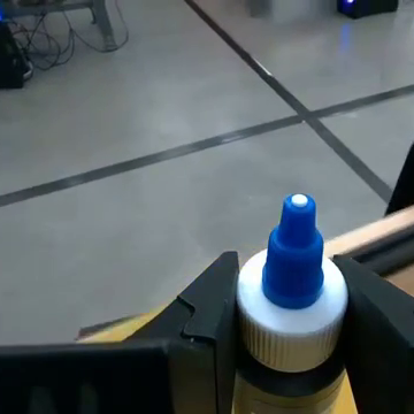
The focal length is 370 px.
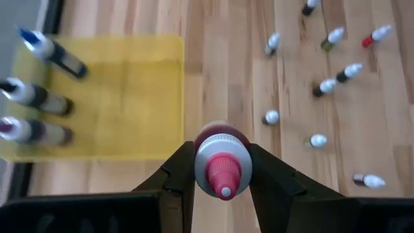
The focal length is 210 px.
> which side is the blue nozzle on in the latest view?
left
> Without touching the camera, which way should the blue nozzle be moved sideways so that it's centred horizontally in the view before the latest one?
left
